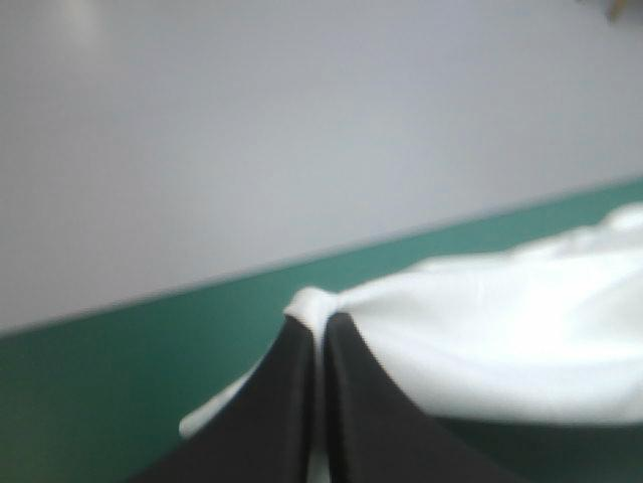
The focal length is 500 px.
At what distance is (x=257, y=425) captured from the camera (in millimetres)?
72

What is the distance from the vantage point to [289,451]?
6.6cm

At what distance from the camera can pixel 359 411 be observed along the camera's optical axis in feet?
0.249

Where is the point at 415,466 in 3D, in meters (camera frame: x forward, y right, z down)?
(0.061, 0.012, 0.030)

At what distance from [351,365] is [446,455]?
0.092 feet

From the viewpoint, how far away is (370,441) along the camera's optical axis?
6.7 centimetres

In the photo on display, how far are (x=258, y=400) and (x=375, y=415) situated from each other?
18mm

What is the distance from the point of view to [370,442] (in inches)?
2.64

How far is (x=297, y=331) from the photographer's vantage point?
10.3 cm

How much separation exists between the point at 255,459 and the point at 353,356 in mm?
34

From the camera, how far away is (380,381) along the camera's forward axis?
8.5cm

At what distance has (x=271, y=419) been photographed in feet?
0.241

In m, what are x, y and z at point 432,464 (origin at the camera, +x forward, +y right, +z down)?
(0.062, 0.014, 0.030)

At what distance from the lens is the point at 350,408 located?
77 mm

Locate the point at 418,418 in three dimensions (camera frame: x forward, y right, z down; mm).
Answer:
(75, 15, 30)
